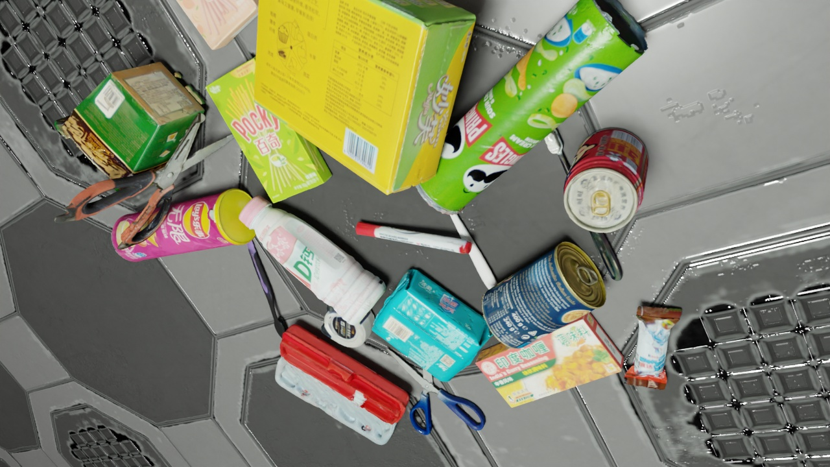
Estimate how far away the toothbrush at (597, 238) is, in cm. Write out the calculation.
Opposite edges: (550, 133), (619, 280)
Actual span across the view ≈ 16.3 cm
Span in pixels = √((619 - 550)² + (280 - 133)²) = 162 px
Focal length ≈ 600 px
Depth = focal length × actual span / span in pixels = 600 × 16.3 / 162 = 60.4 cm
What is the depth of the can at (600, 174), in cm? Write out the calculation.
Opposite edges: (605, 128), (605, 233)
Actual span across the view ≈ 9.4 cm
Span in pixels = 233 - 128 = 105 px
Depth = focal length × actual span / span in pixels = 600 × 9.4 / 105 = 53.7 cm
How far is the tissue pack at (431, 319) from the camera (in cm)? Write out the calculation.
Opposite edges: (386, 298), (474, 360)
Actual span across the view ≈ 13.1 cm
Span in pixels = √((474 - 386)² + (360 - 298)²) = 108 px
Depth = focal length × actual span / span in pixels = 600 × 13.1 / 108 = 72.8 cm
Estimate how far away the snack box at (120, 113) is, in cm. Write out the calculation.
Opposite edges: (172, 72), (92, 162)
Actual span across the view ≈ 14.2 cm
Span in pixels = √((172 - 92)² + (162 - 72)²) = 120 px
Depth = focal length × actual span / span in pixels = 600 × 14.2 / 120 = 71.0 cm
